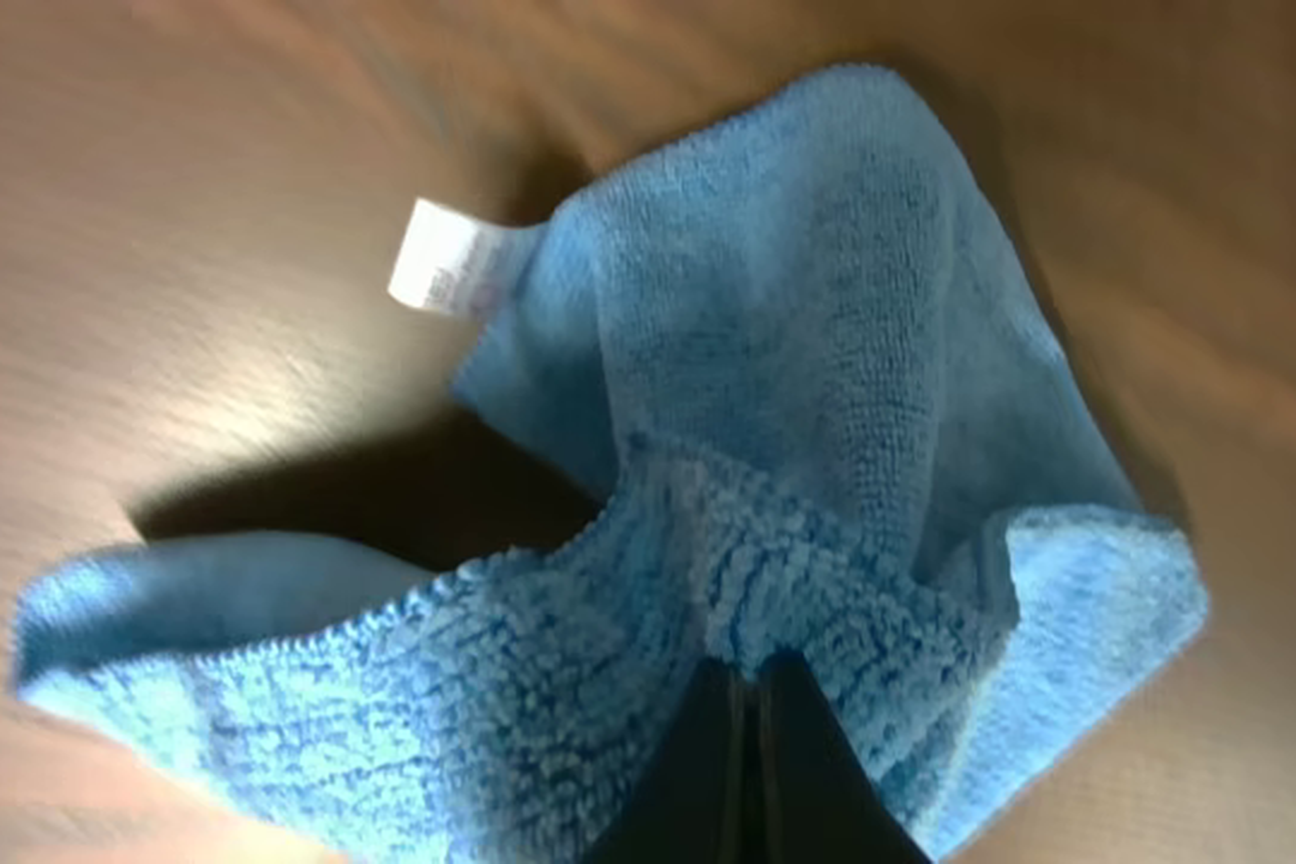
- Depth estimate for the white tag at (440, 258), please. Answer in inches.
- about 6.9 in
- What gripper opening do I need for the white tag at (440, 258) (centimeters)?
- about 2.6 cm
